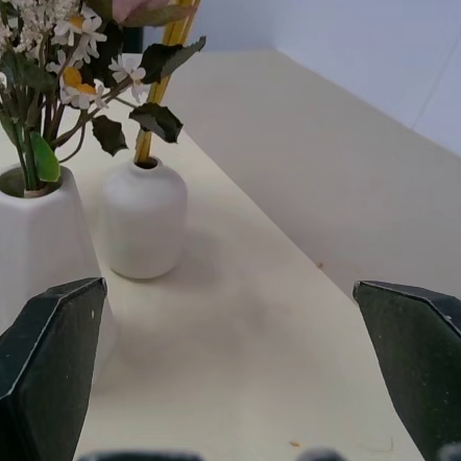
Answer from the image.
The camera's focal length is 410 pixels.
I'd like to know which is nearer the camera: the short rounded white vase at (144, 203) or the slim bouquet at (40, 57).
slim bouquet
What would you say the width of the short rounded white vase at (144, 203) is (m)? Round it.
0.07
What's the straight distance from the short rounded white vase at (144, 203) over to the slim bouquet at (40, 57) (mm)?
156
